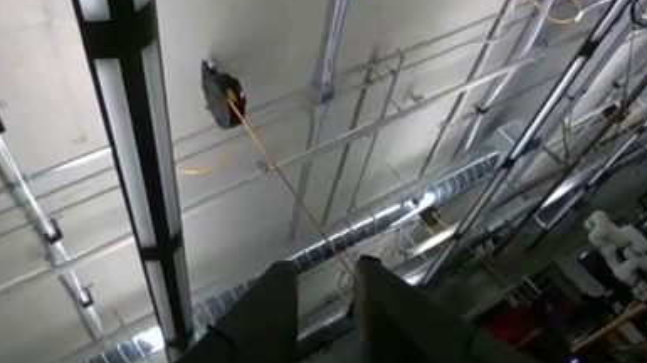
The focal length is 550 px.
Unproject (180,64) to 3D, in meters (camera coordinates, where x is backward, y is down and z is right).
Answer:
(-2.478, -0.541, -0.665)

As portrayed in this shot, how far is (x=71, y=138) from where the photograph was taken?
2.419 m

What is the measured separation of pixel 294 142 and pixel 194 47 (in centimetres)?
111.1

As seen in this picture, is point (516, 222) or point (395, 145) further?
point (516, 222)

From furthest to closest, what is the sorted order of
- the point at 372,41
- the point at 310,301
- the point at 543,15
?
the point at 310,301 → the point at 543,15 → the point at 372,41

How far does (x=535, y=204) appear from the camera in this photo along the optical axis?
5.518 metres

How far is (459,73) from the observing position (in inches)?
153.25

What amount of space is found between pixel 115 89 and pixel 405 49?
7.239 ft

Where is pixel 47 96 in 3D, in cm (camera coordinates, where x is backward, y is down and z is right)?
(-219.2, -35.9, -116.4)

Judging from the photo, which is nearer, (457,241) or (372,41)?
(372,41)

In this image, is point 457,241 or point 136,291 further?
point 457,241

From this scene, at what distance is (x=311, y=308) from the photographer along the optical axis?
202.09 inches

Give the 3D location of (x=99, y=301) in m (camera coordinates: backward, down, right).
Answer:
(-3.499, 0.805, -1.498)

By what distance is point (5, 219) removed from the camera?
100.10 inches

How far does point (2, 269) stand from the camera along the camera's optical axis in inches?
109.96

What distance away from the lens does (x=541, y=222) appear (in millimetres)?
5659

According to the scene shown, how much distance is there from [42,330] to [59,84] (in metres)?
1.964

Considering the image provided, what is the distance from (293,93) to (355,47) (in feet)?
1.401

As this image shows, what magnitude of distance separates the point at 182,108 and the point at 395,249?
300.0 centimetres

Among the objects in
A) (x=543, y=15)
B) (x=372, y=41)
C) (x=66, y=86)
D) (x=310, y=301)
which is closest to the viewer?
(x=66, y=86)

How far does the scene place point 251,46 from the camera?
8.656 feet

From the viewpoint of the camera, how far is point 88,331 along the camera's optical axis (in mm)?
3655

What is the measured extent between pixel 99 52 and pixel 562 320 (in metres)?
4.805
